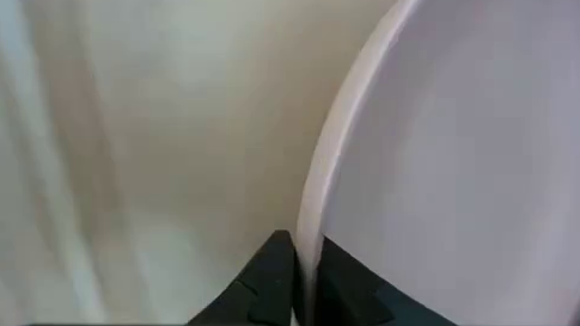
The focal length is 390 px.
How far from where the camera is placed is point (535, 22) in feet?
0.46

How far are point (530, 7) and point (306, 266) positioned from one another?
0.383 ft

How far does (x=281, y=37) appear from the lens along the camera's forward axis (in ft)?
0.45

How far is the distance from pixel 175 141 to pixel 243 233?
0.04 metres

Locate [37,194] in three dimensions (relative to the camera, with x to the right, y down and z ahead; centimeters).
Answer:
(-7.3, 0.9, 10.7)

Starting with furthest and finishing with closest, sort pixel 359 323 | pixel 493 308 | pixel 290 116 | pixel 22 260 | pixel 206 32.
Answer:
pixel 493 308
pixel 290 116
pixel 206 32
pixel 22 260
pixel 359 323

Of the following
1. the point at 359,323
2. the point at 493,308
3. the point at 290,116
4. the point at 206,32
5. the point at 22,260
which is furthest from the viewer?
the point at 493,308

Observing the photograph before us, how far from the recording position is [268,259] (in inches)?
3.28

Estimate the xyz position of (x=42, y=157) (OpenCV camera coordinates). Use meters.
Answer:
(-0.071, -0.002, 0.106)

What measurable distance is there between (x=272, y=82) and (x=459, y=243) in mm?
95

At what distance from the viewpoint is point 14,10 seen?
9.7cm

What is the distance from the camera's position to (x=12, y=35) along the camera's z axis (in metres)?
0.10

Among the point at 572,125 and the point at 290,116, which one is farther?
the point at 572,125

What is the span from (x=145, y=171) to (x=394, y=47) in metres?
0.08

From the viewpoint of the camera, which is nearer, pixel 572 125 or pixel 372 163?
pixel 372 163

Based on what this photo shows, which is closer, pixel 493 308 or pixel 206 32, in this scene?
pixel 206 32

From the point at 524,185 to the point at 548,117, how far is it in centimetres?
2.9

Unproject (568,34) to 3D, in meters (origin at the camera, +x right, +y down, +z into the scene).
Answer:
(0.103, -0.048, 0.151)

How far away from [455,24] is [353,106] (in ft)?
0.18

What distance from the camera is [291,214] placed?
0.505 ft

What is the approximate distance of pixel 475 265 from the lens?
6.34 inches

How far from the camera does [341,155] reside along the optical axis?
0.09 m

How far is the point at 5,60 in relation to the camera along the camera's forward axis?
9.8 centimetres
